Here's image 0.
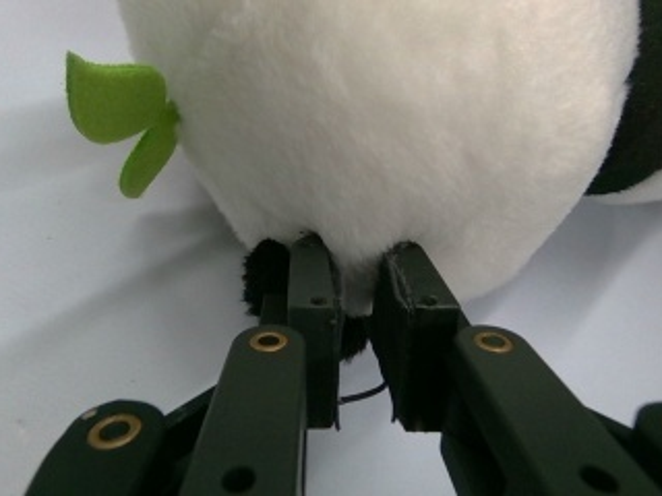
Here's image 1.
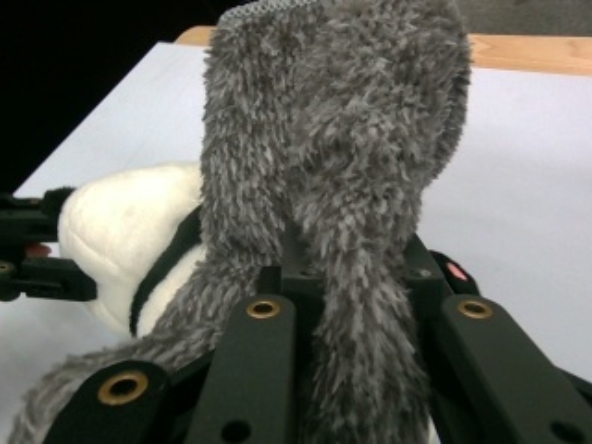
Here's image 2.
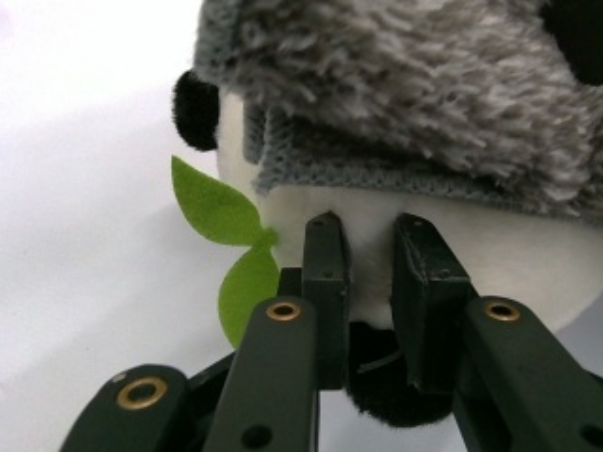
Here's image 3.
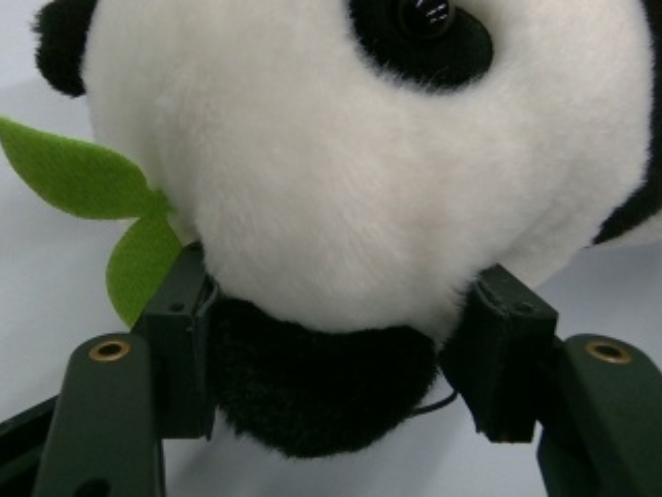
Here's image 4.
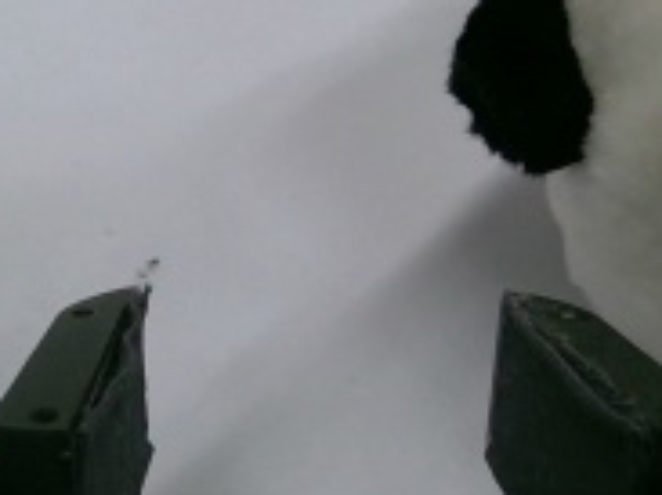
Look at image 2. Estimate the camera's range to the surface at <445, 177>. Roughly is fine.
Approximately 0.09 m.
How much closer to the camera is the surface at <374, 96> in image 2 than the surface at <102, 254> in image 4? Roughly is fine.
0.09 m.
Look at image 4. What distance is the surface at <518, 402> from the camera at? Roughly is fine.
Approximately 0.10 m.
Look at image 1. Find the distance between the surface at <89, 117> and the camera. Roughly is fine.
Approximately 0.54 m.
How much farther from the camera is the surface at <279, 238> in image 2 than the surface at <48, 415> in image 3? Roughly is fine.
0.06 m.
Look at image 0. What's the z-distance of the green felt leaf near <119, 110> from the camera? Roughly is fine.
Approximately 0.08 m.
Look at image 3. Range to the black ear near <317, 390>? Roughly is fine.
Approximately 0.08 m.
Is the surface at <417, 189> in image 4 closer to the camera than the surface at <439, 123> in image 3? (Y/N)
N.
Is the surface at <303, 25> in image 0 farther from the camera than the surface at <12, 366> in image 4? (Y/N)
N.
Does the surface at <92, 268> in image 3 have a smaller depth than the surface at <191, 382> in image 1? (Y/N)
N.
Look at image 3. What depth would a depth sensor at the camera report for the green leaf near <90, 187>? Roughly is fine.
Approximately 0.09 m.
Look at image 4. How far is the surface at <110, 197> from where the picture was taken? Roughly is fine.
Approximately 0.17 m.
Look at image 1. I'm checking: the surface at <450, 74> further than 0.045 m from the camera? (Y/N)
Y.
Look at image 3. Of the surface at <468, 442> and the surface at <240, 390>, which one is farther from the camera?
The surface at <468, 442>.
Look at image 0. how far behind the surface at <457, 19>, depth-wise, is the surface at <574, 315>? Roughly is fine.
Approximately 0.09 m.
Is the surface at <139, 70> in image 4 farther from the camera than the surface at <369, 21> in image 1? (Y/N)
Y.
